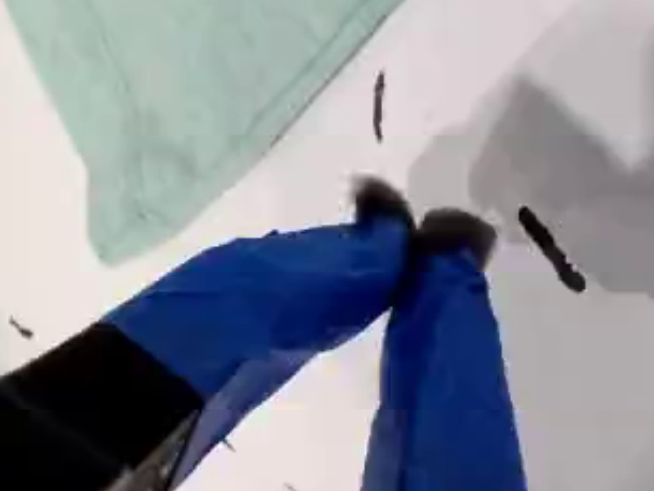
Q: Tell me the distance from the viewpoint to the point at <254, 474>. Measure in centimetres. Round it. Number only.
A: 25
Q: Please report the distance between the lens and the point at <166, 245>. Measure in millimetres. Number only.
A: 261
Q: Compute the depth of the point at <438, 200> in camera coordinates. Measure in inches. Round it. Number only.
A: 8
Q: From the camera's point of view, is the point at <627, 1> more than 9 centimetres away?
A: yes
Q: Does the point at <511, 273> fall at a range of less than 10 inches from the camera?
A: yes
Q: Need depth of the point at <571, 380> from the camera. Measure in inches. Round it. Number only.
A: 7
